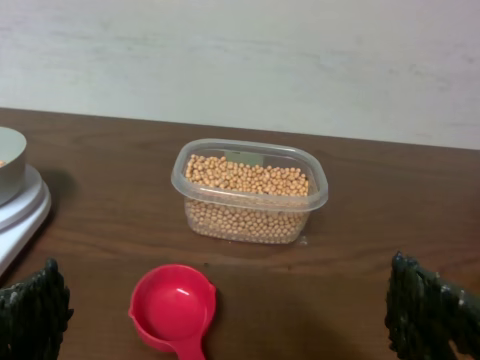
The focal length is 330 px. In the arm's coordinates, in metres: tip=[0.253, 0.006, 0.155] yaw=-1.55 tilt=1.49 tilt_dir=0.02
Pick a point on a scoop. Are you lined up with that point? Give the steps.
Scoop: at (171, 311)
Where the gripper would land if it went straight down: below the picture
Gap right in the picture ≈ -0.032 m
Gap up in the picture ≈ 0.109 m
Picture right, in the arm's axes = (cos(yaw), sin(yaw)) = (cos(-1.55), sin(-1.55)) = (0.021, -1.000)
Picture up, in the arm's axes = (-sin(yaw), cos(yaw)) = (1.000, 0.021)
Move = gap right * picture right + gap up * picture up = -0.032 * (0.021, -1.000) + 0.109 * (1.000, 0.021) = (0.108, 0.034) m
Target = tip + move = (0.253, 0.006) + (0.108, 0.034) = (0.361, 0.040) m
Distance to move = sqrt(0.108^2 + 0.034^2) = 0.113 m
Lined up (within 0.02 m)? 0.113 >= 0.02, so no
